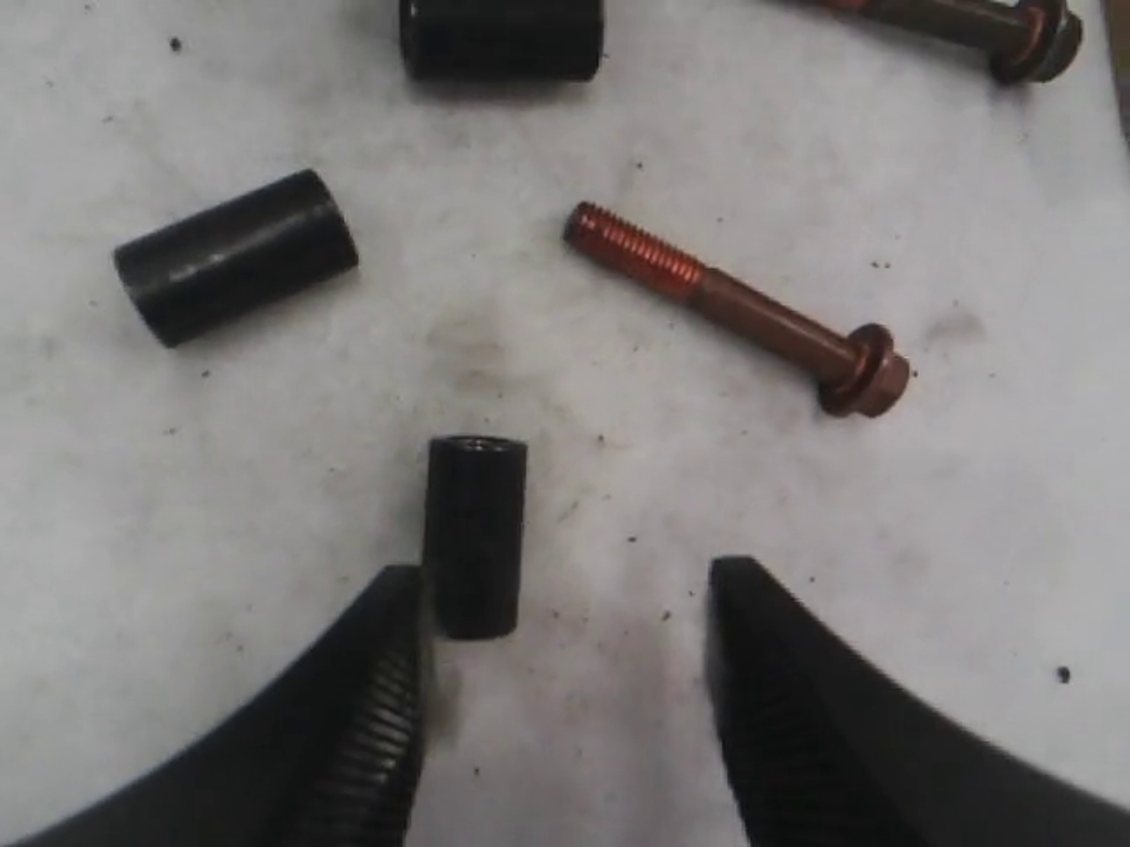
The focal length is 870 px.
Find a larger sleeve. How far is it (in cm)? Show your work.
Pixel: (237, 258)
Edge pixels: (133, 302), (340, 211)
Span in pixels = √((340 − 133)² + (302 − 211)²) = 226 px
True span ≈ 3.3 cm
Depth = focal length × true span ÷ span in pixels = 870 × 3.3 ÷ 226 = 12.7 cm
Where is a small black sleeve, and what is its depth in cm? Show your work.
Pixel: (475, 537)
Edge pixels: (467, 640), (479, 436)
Span in pixels = √((479 − 467)² + (640 − 436)²) = 204 px
True span ≈ 3.5 cm
Depth = focal length × true span ÷ span in pixels = 870 × 3.5 ÷ 204 = 14.9 cm
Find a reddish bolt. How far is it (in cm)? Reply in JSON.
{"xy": [742, 309], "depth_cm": 16.4}
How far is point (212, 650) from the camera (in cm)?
14.9
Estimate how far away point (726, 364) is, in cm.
17.3
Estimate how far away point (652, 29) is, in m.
0.166
